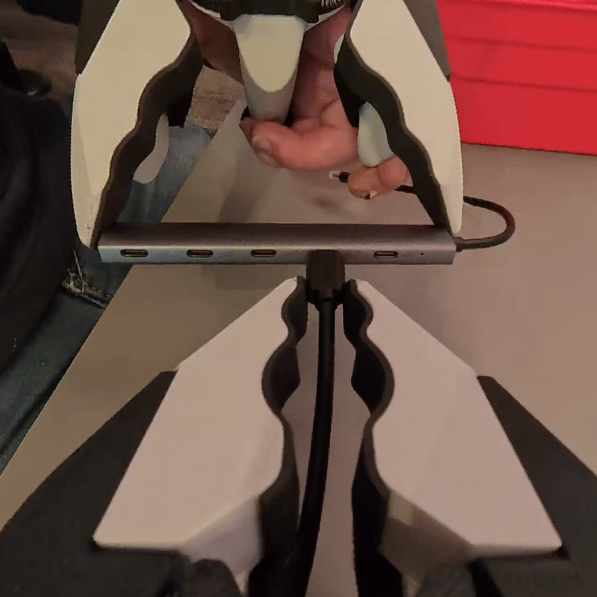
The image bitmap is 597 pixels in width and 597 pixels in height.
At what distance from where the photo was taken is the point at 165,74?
16.5 cm

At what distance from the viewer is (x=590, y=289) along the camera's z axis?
268 millimetres

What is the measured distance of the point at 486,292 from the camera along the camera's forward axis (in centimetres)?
26.7

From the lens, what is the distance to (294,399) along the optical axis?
22.0 cm

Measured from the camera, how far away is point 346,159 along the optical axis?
0.24 meters

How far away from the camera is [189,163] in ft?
1.35
